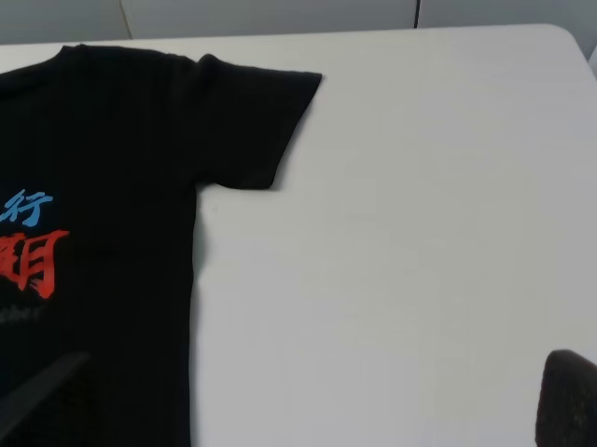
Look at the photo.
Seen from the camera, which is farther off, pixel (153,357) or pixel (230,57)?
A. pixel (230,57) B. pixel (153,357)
A. pixel (230,57)
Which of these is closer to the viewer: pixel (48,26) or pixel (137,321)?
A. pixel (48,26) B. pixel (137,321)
B. pixel (137,321)
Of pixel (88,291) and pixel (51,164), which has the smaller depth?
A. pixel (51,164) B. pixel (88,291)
B. pixel (88,291)
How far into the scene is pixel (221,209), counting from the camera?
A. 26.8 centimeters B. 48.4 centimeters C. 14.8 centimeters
B. 48.4 centimeters
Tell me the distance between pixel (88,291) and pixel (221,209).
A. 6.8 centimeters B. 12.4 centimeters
B. 12.4 centimeters
